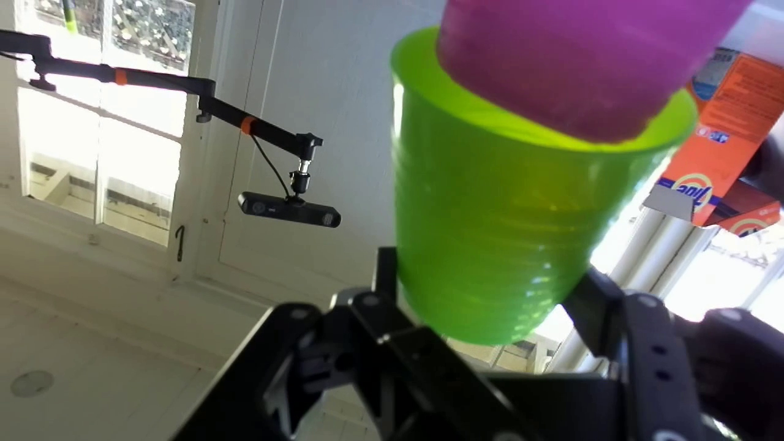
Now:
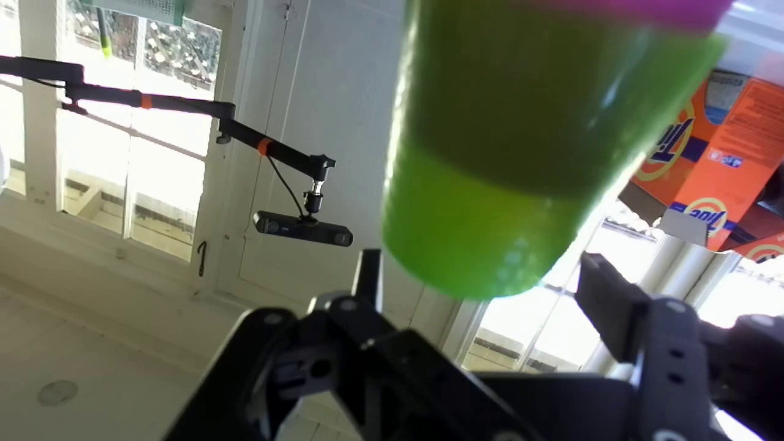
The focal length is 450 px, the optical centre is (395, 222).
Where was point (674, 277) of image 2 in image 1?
[653, 253]
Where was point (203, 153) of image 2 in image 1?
[178, 134]
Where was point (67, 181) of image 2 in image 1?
[32, 165]
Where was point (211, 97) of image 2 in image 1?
[185, 74]
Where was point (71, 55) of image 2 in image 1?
[33, 31]
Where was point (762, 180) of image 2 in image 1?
[747, 156]
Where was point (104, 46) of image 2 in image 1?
[69, 20]
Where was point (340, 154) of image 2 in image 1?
[326, 133]
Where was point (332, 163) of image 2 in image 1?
[319, 141]
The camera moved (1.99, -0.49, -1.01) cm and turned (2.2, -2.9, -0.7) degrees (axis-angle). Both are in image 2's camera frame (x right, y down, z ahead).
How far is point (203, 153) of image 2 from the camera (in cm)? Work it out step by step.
Match in image 1: (178, 134)
Lens distortion: small
Without the rotation = (178, 134) rotated by (-2.2, 2.9, 0.7) degrees = (208, 151)
Disparity in x = 208 - 203 = 5 px, too small to triangulate
Estimated depth ~ 157.5 cm
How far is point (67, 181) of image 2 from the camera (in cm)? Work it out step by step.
Match in image 1: (32, 165)
Lens distortion: small
Without the rotation = (32, 165) rotated by (-2.2, 2.9, 0.7) degrees = (70, 180)
Disparity in x = 70 - 67 = 3 px, too small to triangulate
Estimated depth ~ 176.4 cm
